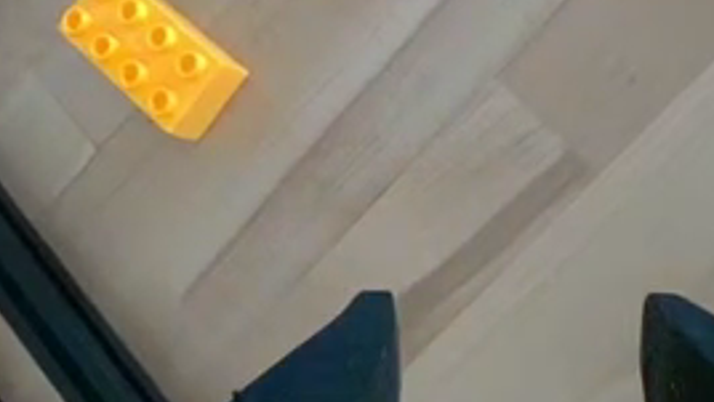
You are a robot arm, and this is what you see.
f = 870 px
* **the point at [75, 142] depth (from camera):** 342 mm
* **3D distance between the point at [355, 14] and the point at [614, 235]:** 118 mm
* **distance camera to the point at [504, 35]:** 285 mm
